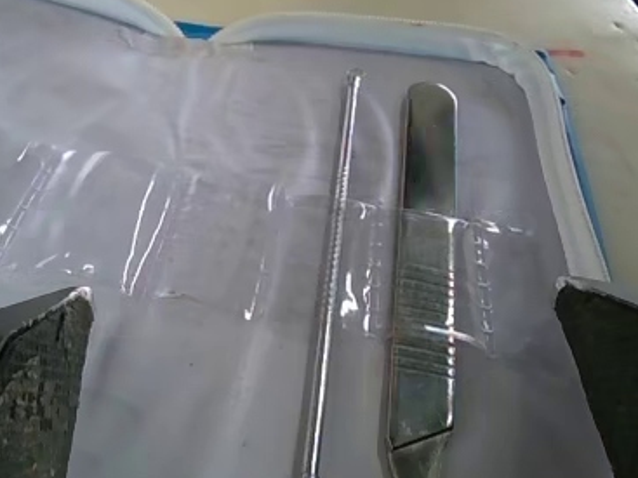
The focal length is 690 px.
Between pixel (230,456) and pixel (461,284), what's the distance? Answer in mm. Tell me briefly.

Approximately 49 millimeters.

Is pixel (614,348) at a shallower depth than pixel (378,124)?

yep

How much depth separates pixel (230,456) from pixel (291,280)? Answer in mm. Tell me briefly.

It's 24 millimeters deeper.

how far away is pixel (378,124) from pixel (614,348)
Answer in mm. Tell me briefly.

Roughly 77 millimeters in a straight line.

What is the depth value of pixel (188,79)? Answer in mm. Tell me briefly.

The camera is 158 millimeters from pixel (188,79).

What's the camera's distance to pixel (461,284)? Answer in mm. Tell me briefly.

That's 117 millimeters.

